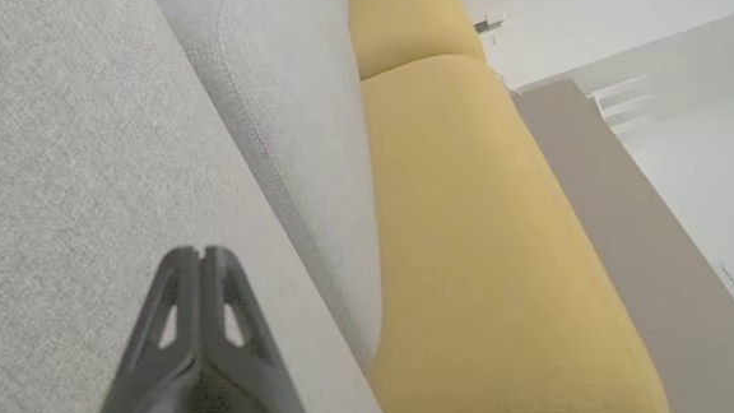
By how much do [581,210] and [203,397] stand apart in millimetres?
1624

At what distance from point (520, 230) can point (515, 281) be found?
12.0 centimetres

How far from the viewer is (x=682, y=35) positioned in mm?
2059

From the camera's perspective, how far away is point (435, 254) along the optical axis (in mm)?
1146

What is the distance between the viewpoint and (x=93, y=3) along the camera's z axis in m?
0.281

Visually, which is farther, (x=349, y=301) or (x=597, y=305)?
(x=597, y=305)

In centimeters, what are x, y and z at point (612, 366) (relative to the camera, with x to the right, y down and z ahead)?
(31.1, 21.0, 91.4)

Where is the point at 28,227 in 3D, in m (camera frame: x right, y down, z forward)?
(-0.109, 0.007, 0.185)

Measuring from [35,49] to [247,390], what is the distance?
202 millimetres

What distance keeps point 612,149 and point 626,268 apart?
42.6cm

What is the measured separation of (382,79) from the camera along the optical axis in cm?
176.2

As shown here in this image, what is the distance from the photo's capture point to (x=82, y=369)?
0.192m

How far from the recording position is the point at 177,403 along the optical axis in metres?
0.070

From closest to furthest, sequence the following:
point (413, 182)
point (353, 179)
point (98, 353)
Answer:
point (98, 353), point (353, 179), point (413, 182)

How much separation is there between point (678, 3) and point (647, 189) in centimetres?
87.6

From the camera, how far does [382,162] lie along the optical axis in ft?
4.703

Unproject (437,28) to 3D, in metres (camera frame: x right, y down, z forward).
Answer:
(0.188, -0.499, 1.861)

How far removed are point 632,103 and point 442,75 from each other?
0.769m

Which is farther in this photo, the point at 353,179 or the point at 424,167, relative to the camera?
the point at 424,167

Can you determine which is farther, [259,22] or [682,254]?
[682,254]

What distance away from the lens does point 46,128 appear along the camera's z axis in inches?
8.29

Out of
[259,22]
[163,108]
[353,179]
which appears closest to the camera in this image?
[163,108]

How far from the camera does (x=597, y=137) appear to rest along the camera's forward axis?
1819 millimetres
